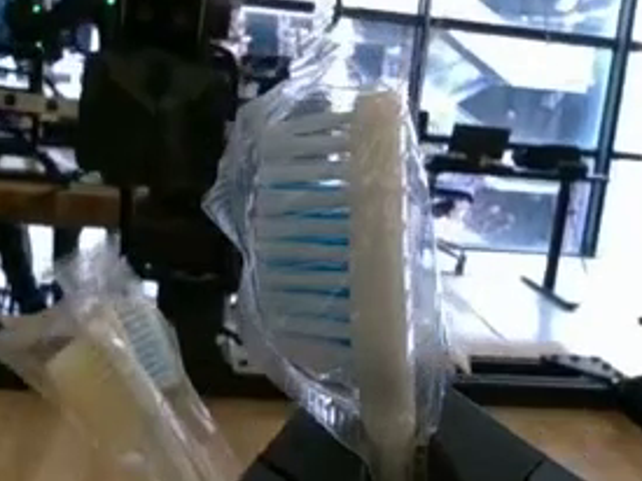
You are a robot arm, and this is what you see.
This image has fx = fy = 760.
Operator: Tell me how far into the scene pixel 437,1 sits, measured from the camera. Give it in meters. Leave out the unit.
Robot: 4.438
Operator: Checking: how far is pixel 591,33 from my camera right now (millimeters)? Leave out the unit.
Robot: 4544
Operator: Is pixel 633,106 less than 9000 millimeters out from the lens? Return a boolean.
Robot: true
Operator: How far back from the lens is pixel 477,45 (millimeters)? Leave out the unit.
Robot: 4502
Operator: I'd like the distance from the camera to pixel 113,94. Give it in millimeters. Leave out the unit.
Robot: 360
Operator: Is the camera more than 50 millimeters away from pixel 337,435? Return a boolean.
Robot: true
